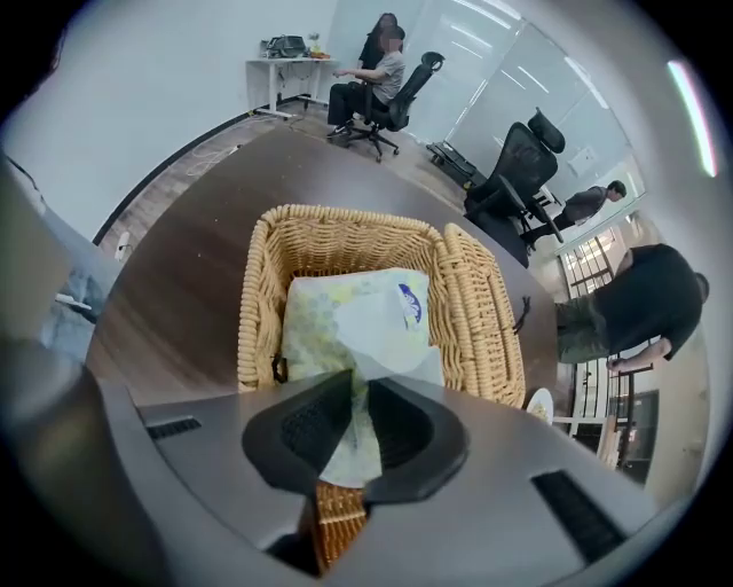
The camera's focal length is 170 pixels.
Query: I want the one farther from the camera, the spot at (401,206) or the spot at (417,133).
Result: spot at (417,133)
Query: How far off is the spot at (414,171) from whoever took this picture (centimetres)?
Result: 170.0
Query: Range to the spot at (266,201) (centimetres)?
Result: 18.6
